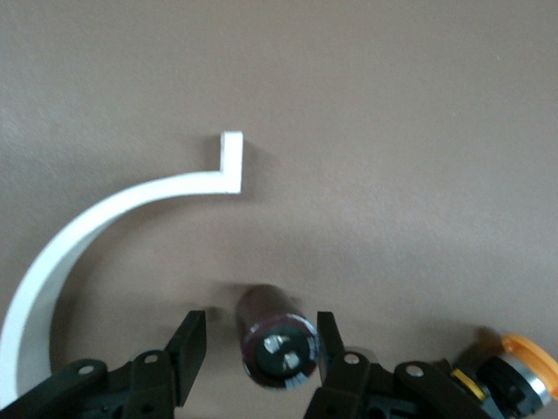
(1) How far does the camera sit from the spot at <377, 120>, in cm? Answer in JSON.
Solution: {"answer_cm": 17.4}
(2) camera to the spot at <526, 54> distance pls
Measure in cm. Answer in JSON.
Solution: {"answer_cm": 19.1}
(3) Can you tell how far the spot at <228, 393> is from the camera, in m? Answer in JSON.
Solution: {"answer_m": 0.164}
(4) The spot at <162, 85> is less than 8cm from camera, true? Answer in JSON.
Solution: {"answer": false}
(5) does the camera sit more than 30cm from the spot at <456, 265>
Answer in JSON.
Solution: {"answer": false}
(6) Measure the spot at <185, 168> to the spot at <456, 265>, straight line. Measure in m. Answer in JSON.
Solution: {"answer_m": 0.153}
